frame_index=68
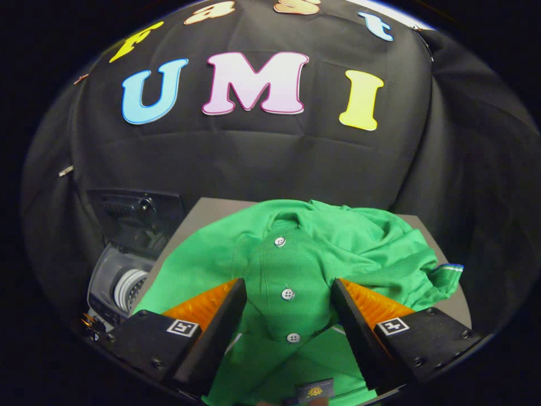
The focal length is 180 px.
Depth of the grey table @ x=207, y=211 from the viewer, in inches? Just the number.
10.3
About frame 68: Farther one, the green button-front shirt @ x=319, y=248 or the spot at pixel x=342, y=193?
spot at pixel x=342, y=193
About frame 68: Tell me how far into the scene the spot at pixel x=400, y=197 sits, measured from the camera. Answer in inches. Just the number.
26.6
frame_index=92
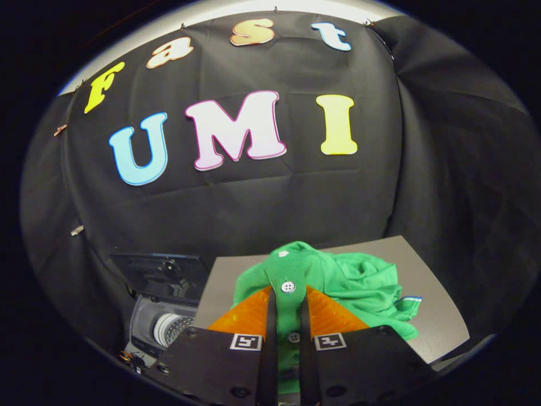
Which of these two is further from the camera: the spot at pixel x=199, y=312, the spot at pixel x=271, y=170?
spot at pixel x=271, y=170
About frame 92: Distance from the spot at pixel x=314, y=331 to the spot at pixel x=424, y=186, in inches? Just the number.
30.7
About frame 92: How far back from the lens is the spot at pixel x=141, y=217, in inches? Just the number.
27.7
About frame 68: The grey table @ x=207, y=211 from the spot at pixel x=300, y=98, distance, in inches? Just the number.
21.1
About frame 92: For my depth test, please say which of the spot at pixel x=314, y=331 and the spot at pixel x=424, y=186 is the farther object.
spot at pixel x=424, y=186
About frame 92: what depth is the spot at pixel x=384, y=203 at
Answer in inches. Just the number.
29.4
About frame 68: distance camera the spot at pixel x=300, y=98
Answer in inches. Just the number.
21.0
